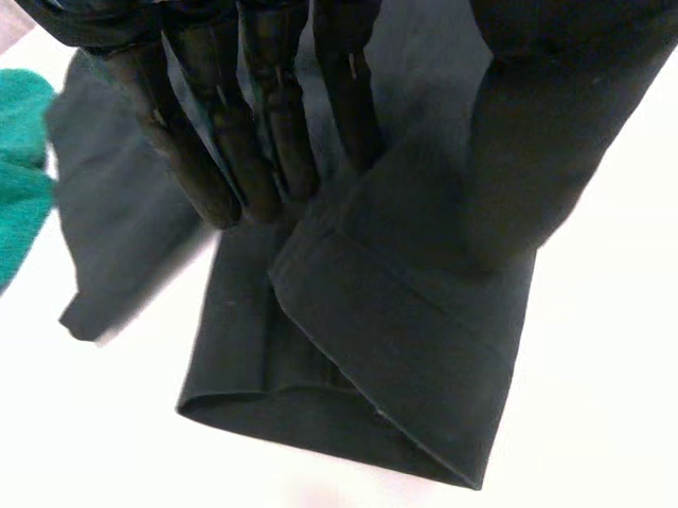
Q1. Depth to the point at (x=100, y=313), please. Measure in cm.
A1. 23.7 centimetres

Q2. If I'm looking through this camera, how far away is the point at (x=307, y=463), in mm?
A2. 175 millimetres

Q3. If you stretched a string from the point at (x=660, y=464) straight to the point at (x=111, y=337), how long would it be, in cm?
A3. 25.8 centimetres

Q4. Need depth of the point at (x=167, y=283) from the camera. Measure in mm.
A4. 238 millimetres

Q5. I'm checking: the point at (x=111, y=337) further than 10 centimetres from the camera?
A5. yes

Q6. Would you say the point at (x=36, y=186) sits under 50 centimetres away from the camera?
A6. yes

